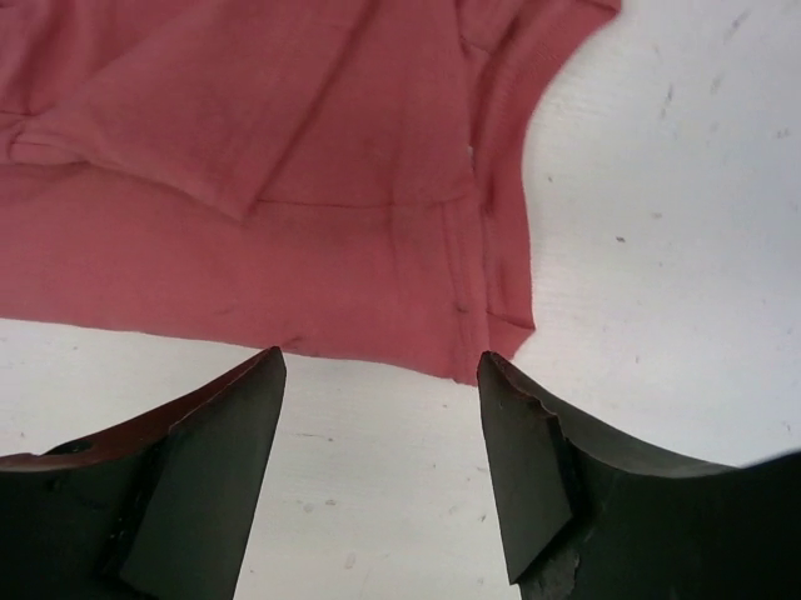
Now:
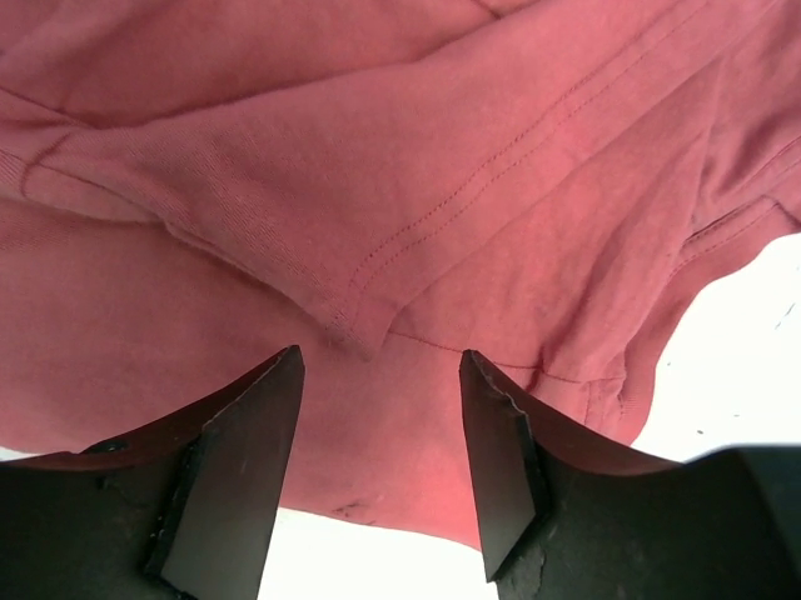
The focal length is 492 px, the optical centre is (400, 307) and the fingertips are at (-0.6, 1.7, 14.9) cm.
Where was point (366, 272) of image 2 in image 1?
[222, 163]
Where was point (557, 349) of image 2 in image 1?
[396, 182]
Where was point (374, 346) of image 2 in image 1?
[247, 213]
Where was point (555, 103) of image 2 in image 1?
out of view
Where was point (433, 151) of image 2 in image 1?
[231, 63]
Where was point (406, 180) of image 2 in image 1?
[220, 90]
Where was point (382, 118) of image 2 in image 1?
[179, 51]
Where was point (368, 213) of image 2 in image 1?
[203, 121]
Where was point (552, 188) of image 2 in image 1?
[337, 58]
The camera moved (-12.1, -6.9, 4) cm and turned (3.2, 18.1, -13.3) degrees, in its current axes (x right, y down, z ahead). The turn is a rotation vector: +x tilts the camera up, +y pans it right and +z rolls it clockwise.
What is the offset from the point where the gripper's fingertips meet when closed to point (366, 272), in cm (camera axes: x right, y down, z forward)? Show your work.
Match in image 1: (222, 163)
Lens distortion: small
Corrected for the turn = (222, 163) rotated by (-3.2, -18.1, 13.3) degrees = (68, 108)
Disparity in x = 68 - 366 = -298 px
Pixels from centre = 68 - 400 = -332 px
Depth = (focal length * move right - pixels from centre * move ahead) / disparity = (492 * (-12.1) - (-332) * 4) / (-298) = (-5953.2 - (-1328)) / (-298) = -4625.2 / (-298) = 15.5 cm
Right of the camera = (x - centre x) * depth / focal length = (366 - 400) * 15.5 / 492 = -1.1 cm
Down from the camera = (y - centre y) * depth / focal length = (272 - 307) * 15.5 / 492 = -1.1 cm
From the fingertips = (right, down, depth) - fingertips = (-1.1, -1.1, 15.5) - (-0.6, 1.7, 14.9) = (-0.5, -2.8, 0.6) cm
Would the fingertips close on that exact spot? no
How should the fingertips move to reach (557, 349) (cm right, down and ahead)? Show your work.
Match in image 1: (396, 182)
Lens distortion: small
Corrected for the turn = (396, 182) rotated by (-3.2, -18.1, 13.3) degrees = (265, 190)
Disparity in x = 265 - 557 = -292 px
Pixels from centre = 265 - 400 = -135 px
Depth = (focal length * move right - pixels from centre * move ahead) / disparity = (492 * (-12.1) - (-135) * 4) / (-292) = (-5953.2 - (-540)) / (-292) = -5413.2 / (-292) = 18.5 cm
Right of the camera = (x - centre x) * depth / focal length = (557 - 400) * 18.5 / 492 = 5.9 cm
Down from the camera = (y - centre y) * depth / focal length = (349 - 307) * 18.5 / 492 = 1.6 cm
From the fingertips = (right, down, depth) - fingertips = (5.9, 1.6, 18.5) - (-0.6, 1.7, 14.9) = (6.5, -0.1, 3.6) cm
Would the fingertips close on that exact spot? no
